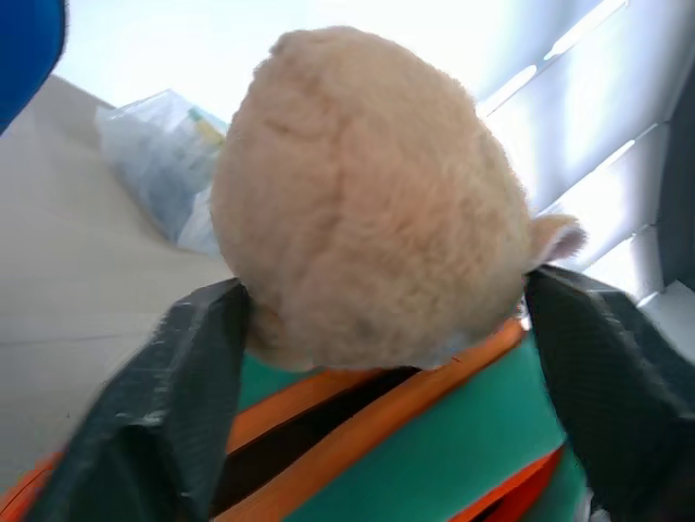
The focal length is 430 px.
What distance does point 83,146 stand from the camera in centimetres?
53.8

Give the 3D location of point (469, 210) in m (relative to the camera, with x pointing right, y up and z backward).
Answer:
(0.022, 0.010, -0.078)

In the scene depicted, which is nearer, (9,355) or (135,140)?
(9,355)

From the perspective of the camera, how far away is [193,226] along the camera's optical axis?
54.1 centimetres

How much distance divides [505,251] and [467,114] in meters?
0.028

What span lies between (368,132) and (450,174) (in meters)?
0.017

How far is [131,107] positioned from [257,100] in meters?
0.563

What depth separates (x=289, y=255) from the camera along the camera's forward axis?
80 mm

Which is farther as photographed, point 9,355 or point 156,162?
point 156,162

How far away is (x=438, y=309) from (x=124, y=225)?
50.2cm

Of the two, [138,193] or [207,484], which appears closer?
[207,484]

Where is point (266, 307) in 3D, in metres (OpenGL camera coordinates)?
(-0.017, -0.010, -0.092)

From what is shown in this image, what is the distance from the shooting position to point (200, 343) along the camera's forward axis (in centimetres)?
7.0

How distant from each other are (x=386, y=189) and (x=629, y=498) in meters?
0.062

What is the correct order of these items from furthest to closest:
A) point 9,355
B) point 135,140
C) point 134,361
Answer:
1. point 135,140
2. point 9,355
3. point 134,361

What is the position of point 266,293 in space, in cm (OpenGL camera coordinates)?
(-1.7, -0.6, -8.9)

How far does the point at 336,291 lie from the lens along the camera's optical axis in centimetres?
7.7

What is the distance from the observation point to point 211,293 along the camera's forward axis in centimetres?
8.3

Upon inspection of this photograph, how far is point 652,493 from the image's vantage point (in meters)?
0.062

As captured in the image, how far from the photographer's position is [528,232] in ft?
0.295

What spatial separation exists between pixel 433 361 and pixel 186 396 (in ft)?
0.159

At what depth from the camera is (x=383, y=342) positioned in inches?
3.17

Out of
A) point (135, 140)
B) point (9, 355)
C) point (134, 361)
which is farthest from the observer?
point (135, 140)
